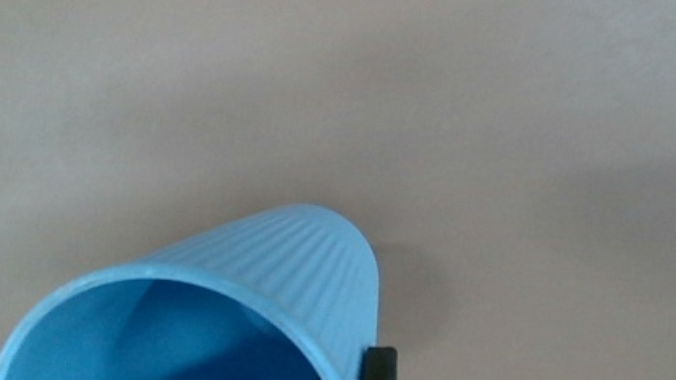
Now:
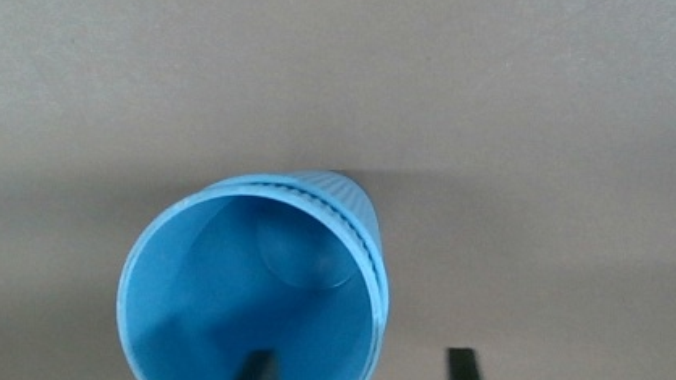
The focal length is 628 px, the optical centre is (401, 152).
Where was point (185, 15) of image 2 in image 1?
[228, 161]
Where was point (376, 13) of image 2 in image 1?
[344, 146]
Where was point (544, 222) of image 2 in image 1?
[469, 267]
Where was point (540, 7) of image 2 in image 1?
[447, 130]
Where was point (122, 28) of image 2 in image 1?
[191, 173]
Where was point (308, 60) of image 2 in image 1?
[306, 180]
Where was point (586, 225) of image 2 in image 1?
[497, 266]
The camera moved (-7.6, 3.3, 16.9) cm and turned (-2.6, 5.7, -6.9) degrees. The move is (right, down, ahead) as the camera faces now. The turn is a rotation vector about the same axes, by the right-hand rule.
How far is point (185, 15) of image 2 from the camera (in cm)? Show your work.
Same point in image 1: (228, 161)
Lens distortion: small
Without the rotation = (228, 161) rotated by (2.6, -5.7, 6.9) degrees = (160, 107)
Shift in y = 107 − 15 = 92 px
Pixels from centre = 107 − 152 = -45 px
Depth = (focal length × move down − pixels from centre × move ahead) / shift = (628 × 3.3 − (-45) × 16.9) / 92 = (2072.4 − (-760.5)) / 92 = 2832.9 / 92 = 30.8 cm
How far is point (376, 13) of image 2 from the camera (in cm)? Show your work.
Same point in image 1: (344, 146)
Lens distortion: small
Without the rotation = (344, 146) rotated by (2.6, -5.7, 6.9) degrees = (283, 107)
Shift in y = 107 − 13 = 94 px
Pixels from centre = 107 − 152 = -45 px
Depth = (focal length × move down − pixels from centre × move ahead) / shift = (628 × 3.3 − (-45) × 16.9) / 94 = (2072.4 − (-760.5)) / 94 = 2832.9 / 94 = 30.1 cm
